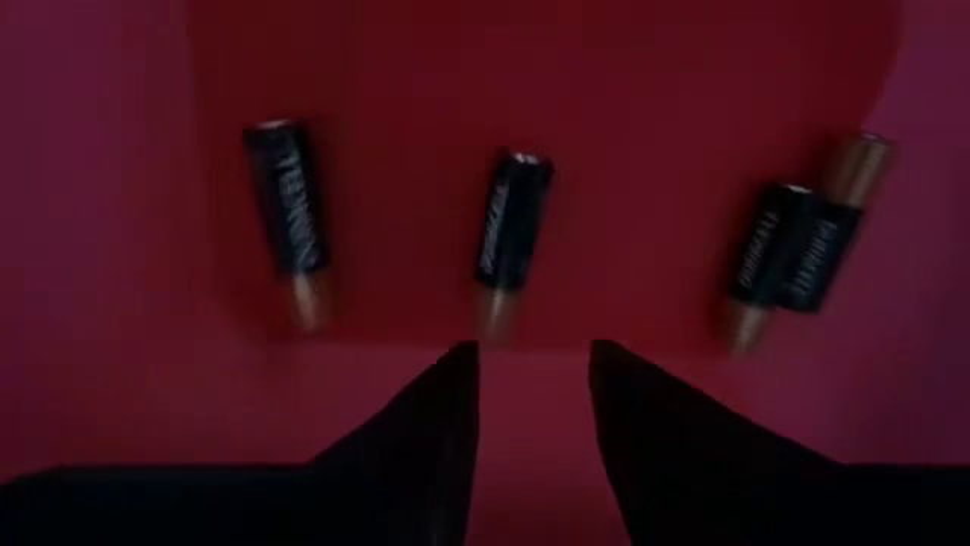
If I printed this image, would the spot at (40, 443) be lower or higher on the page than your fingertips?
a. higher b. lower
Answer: b
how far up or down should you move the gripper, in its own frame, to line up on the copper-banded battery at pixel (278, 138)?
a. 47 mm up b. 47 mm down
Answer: a
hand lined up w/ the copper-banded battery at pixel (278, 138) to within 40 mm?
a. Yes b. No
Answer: b
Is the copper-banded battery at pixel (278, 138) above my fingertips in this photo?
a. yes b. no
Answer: a
